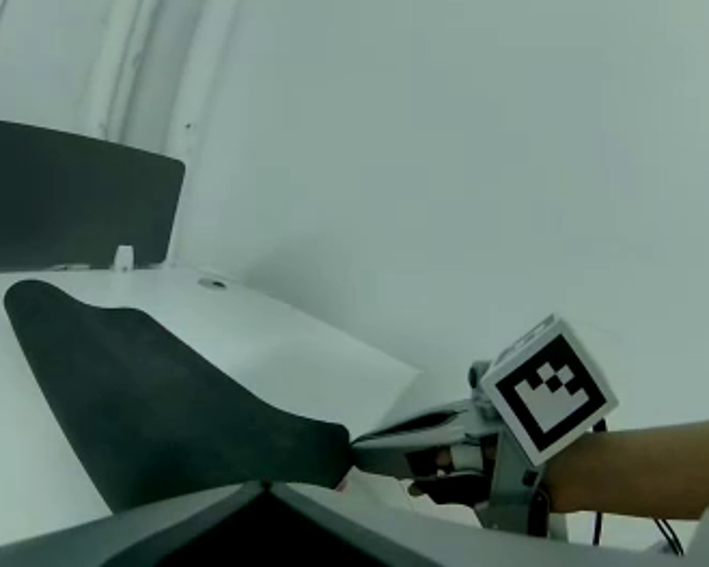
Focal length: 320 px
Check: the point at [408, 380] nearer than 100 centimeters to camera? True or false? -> True.
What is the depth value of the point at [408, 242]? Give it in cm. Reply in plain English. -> The point at [408, 242] sits 70.7 centimeters from the camera.
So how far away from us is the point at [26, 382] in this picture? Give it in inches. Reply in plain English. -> From the viewpoint of this photo, the point at [26, 382] is 7.6 inches away.
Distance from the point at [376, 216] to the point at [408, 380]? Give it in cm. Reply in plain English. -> The straight-line distance between the point at [408, 380] and the point at [376, 216] is 35.1 centimeters.
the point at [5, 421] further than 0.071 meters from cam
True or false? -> True.
